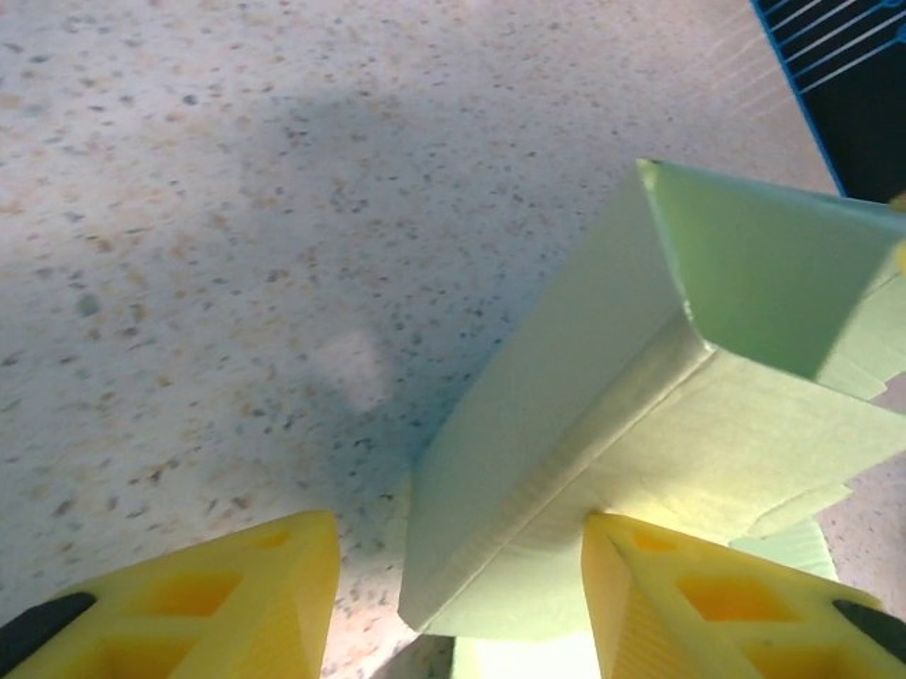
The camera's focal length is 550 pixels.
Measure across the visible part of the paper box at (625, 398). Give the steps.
Physical size ≈ 6.2 cm
Edges: (524, 323), (795, 523)
Size in the image = sqrt((795 - 524)^2 + (523 - 323)^2) = 337 px
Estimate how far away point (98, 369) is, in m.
0.115
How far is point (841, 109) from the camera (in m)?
0.575
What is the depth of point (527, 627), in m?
0.131
